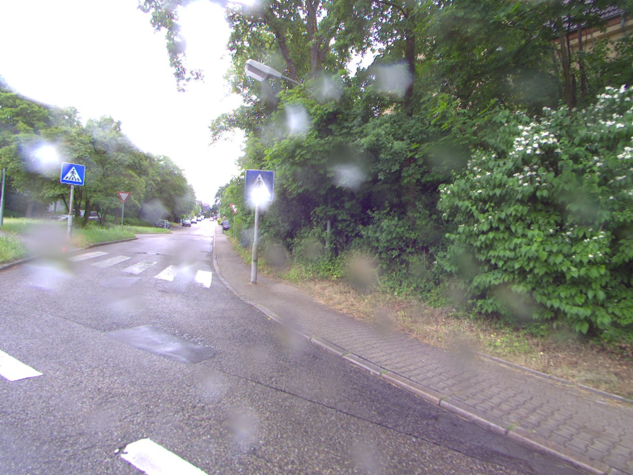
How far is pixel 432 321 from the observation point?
24.2ft

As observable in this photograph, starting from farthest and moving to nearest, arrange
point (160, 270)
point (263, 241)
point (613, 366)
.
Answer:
point (263, 241)
point (160, 270)
point (613, 366)

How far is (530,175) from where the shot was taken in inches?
222

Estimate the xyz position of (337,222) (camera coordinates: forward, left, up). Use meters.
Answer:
(11.54, -0.61, 0.42)

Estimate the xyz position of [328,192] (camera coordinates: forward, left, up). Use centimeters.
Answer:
(1079, -32, 120)

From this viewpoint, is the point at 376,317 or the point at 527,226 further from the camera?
the point at 376,317

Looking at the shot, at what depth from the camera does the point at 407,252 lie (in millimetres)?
8854

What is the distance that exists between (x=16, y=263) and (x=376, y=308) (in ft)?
29.2

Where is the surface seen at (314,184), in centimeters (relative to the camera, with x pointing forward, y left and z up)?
(1102, 5, 143)

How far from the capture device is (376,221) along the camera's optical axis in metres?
11.3

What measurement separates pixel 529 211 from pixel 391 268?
4.29m

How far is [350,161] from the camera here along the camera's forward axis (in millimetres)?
8733

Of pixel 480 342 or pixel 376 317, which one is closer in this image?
pixel 480 342

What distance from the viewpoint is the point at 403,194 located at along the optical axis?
10405mm

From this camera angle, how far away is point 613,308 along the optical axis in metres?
5.34

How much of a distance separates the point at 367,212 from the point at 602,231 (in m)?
6.68

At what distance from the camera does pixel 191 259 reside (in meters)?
17.1

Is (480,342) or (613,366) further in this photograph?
(480,342)

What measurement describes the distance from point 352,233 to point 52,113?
148 ft

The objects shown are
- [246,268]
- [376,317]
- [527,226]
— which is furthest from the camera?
[246,268]

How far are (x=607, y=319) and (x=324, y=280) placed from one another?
269 inches

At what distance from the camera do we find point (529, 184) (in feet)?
18.6

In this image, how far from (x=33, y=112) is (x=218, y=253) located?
29.4 metres
